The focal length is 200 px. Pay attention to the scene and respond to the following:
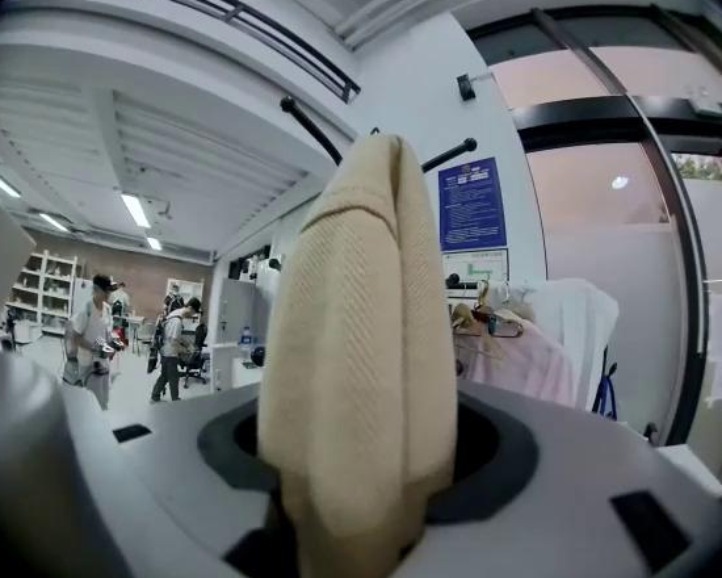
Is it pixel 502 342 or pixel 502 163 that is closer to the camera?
pixel 502 342

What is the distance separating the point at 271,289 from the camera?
106.9cm

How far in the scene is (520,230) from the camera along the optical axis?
2.127ft

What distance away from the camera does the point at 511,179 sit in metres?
0.667

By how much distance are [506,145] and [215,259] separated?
5369 mm

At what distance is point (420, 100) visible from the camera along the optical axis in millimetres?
999

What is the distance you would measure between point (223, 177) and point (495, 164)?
2376mm

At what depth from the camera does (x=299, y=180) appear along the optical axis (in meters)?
1.794

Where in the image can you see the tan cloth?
[359, 334]

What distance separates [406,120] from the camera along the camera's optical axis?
3.535 ft

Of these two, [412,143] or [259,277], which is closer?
[412,143]

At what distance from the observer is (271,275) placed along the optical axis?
109.4 centimetres

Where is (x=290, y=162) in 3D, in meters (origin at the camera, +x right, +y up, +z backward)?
(-0.479, 0.848, -1.149)

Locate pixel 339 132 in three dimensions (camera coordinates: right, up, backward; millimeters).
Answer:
(-155, 1079, -1135)

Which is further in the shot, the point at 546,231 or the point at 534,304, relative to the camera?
the point at 546,231

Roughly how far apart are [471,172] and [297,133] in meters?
0.972

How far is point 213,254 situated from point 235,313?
14.022 ft

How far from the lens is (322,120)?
1019 mm
